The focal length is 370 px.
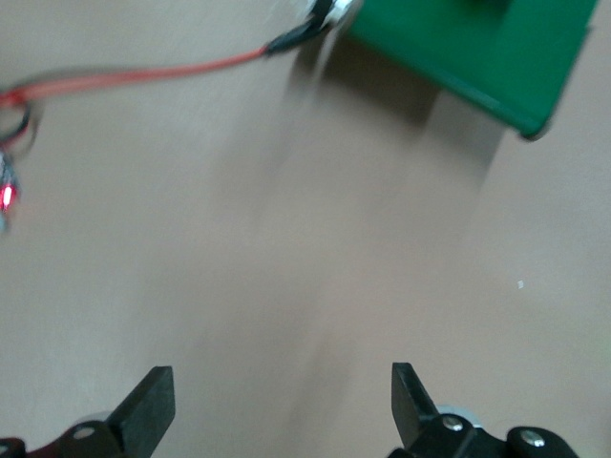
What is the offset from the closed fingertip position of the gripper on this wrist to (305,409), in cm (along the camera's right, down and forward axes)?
(0.8, 8.5, 14.3)

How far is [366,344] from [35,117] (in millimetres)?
292

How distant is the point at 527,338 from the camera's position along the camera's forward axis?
14.03 inches

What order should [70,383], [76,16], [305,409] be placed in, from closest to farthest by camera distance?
[76,16], [70,383], [305,409]

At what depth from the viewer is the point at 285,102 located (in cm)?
27.5

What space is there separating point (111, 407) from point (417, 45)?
0.326m

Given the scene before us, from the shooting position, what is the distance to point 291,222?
0.942 feet

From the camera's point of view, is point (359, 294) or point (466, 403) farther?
point (466, 403)

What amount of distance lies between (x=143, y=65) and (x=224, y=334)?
0.659ft

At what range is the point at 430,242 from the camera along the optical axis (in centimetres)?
31.9

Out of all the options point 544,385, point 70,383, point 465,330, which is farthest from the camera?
point 544,385

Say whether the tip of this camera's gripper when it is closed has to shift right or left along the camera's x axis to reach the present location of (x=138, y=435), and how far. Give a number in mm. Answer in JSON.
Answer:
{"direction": "left", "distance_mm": 45}

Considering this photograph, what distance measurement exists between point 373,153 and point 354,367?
18.0 cm

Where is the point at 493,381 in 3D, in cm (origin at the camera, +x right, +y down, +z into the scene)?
(17.7, 14.2, 35.2)

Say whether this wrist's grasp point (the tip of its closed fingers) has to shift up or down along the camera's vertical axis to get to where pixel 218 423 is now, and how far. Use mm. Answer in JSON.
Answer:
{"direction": "down", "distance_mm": 88}

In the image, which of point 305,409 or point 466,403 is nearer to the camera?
point 305,409

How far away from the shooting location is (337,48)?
0.280 meters

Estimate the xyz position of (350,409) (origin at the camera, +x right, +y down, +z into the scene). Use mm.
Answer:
(36, 152, 318)

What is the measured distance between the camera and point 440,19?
0.737ft

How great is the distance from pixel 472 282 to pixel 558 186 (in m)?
0.126

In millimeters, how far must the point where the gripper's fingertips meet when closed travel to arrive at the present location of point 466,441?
85

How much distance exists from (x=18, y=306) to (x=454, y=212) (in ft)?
1.110

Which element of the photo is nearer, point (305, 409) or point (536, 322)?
point (305, 409)

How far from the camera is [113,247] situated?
10.15 inches

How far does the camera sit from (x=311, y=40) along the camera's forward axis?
27.4cm

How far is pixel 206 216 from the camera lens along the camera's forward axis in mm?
271

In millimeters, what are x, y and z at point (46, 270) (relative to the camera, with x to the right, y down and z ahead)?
(-178, 25, 249)
